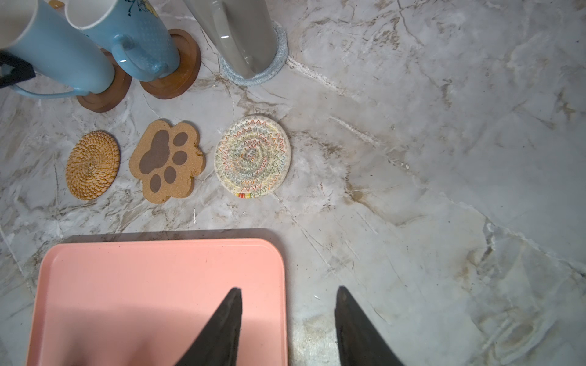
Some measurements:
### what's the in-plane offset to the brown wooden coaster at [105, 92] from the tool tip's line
31.0 centimeters left / 5.8 centimeters up.

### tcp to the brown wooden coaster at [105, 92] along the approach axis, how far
30.5 centimeters.

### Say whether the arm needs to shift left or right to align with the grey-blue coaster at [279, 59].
Left.

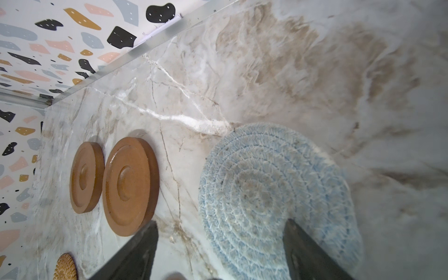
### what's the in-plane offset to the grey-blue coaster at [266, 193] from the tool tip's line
3.0 centimeters right / 1.0 centimeters up.

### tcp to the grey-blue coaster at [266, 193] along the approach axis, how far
1.6 centimeters.

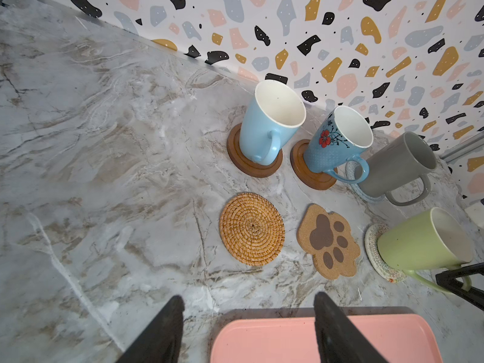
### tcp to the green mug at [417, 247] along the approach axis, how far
18.0 centimeters.

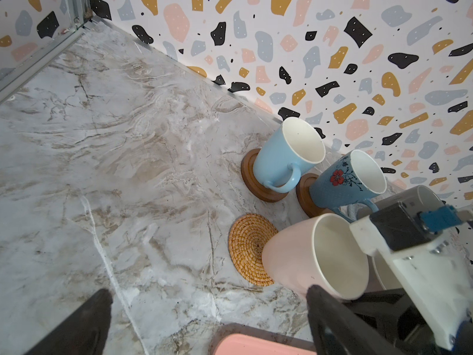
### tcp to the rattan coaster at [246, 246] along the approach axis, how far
17.7 centimeters.

